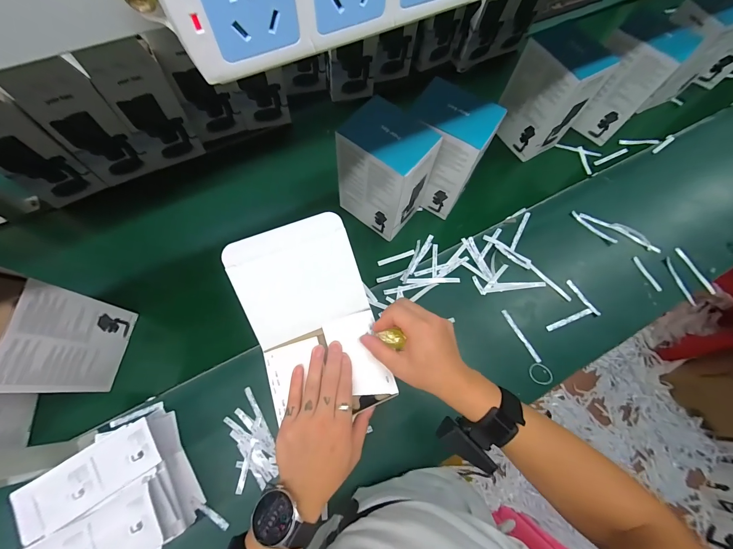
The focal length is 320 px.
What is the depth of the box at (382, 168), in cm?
64.1
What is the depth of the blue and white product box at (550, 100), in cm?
74.9
